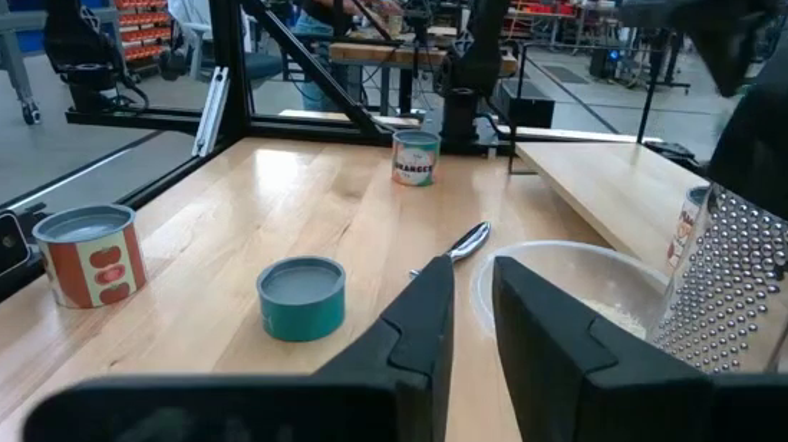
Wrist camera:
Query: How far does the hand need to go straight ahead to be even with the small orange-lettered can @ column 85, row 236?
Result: 219 millimetres.
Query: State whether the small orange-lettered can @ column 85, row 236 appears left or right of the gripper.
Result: Left.
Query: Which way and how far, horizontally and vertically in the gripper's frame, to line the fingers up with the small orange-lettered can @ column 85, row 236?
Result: 272 millimetres left, 88 millimetres down.
